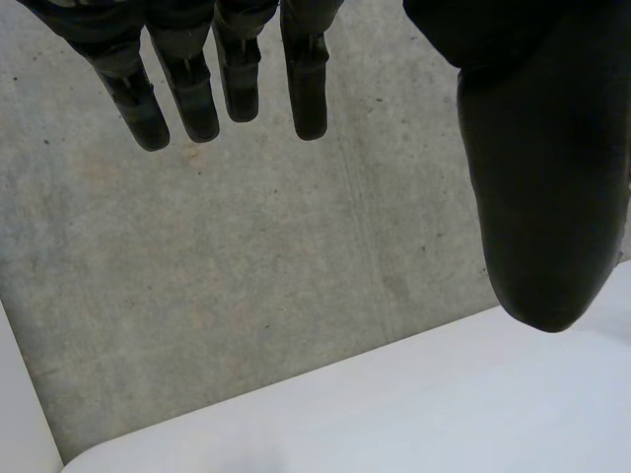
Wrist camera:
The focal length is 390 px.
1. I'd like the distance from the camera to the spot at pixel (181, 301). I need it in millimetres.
625 millimetres
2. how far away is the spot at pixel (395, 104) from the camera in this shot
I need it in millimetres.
670 millimetres
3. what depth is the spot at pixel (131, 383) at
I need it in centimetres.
62.1 centimetres
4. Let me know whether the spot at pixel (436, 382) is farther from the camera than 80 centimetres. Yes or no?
no
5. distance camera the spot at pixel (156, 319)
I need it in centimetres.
62.0 centimetres
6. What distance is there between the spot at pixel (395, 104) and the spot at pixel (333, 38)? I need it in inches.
5.9 inches
